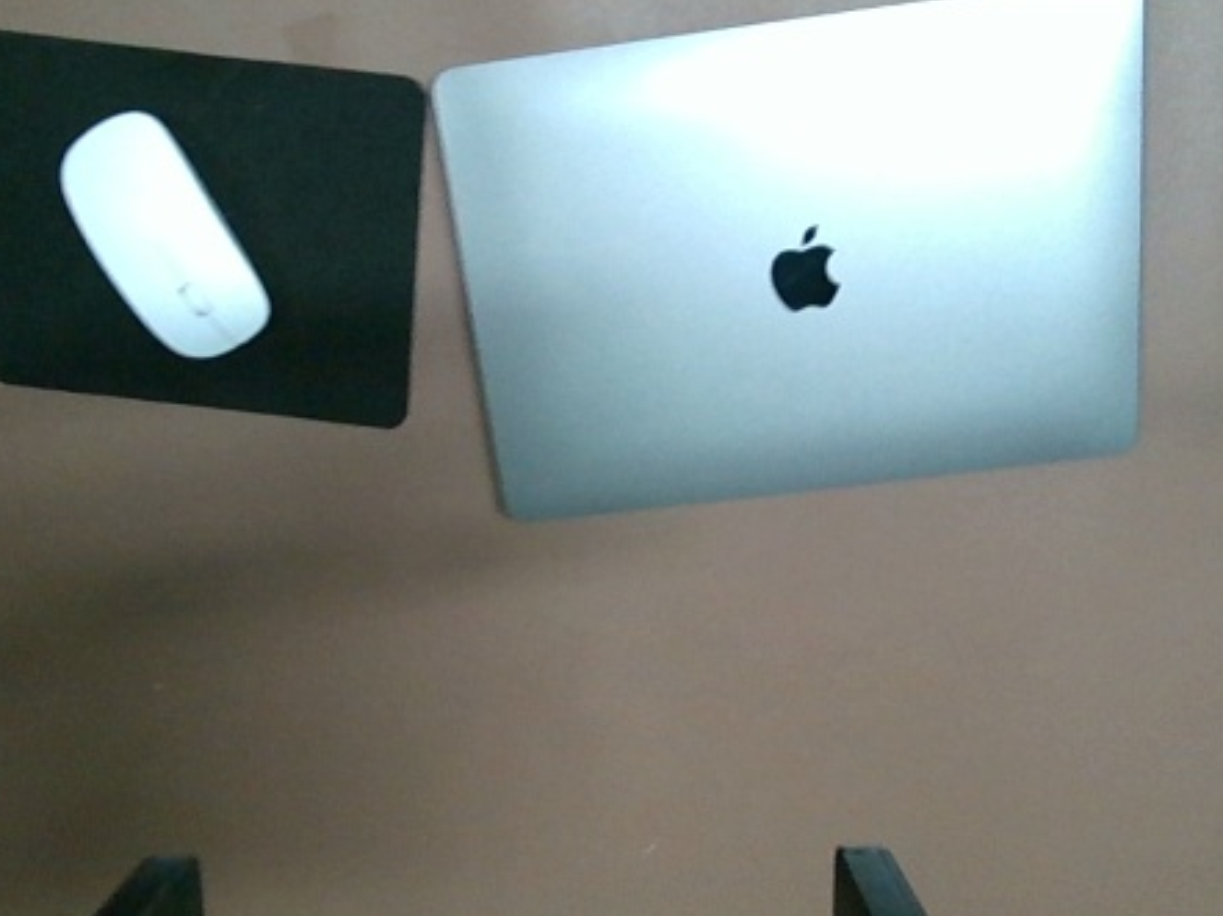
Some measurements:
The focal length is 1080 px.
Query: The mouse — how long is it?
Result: Around 11.1 centimeters long.
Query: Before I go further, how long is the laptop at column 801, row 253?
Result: 30.1 centimeters or so.
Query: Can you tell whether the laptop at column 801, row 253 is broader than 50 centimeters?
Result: Nope
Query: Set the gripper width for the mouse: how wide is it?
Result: The mouse: about 5.9 centimeters.
